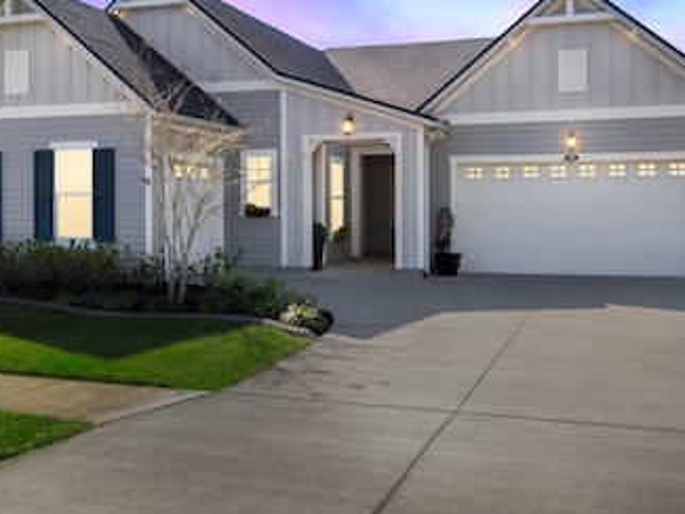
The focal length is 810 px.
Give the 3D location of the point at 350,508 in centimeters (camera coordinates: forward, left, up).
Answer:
(499, -5, -152)

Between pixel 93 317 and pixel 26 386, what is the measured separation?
3.64m

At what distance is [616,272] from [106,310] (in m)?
11.2

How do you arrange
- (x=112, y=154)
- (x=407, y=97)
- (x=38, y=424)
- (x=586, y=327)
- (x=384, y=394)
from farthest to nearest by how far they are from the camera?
(x=407, y=97) → (x=112, y=154) → (x=586, y=327) → (x=384, y=394) → (x=38, y=424)

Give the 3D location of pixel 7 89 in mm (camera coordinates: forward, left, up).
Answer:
(16247, 6869, 3436)

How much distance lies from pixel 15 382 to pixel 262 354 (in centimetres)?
271

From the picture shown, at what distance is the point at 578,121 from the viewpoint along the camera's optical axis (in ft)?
58.4

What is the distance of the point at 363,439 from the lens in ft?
21.2

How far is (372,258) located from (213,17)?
7.37m

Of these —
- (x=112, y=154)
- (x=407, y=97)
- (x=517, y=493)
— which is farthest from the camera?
(x=407, y=97)

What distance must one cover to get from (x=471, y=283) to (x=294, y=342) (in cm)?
710

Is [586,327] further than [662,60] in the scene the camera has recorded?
No

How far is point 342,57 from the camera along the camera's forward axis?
24.1 m

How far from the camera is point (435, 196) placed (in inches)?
741

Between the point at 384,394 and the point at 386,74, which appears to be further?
the point at 386,74

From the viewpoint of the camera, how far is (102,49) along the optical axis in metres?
16.1

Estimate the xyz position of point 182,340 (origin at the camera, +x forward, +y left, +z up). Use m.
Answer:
(10.14, 2.01, -1.03)

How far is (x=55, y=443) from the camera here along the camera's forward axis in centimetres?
627

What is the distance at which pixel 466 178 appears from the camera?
61.6ft

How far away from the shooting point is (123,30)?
18.8 metres

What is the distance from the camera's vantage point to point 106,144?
15689 mm

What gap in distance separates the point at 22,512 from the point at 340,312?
8.08m
